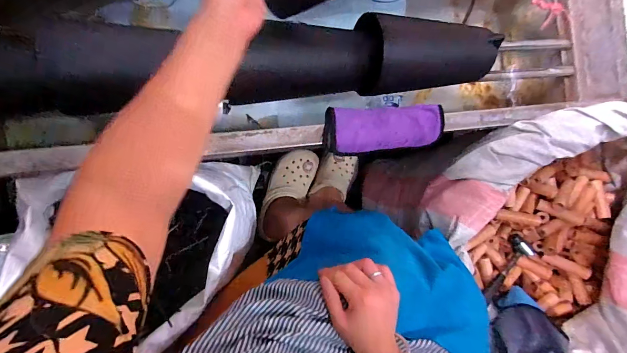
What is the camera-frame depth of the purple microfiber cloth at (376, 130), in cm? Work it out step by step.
Edges: (323, 132), (443, 129)
Real size across the view ≈ 19.9 cm
Apparent size = sqrt((443 - 323)^2 + (132 - 129)^2) = 120 px
Focal length ≈ 330 px
Distance from the camera = focal length * real size / apparent size = 330 * 19.9 / 120 = 54.7 cm
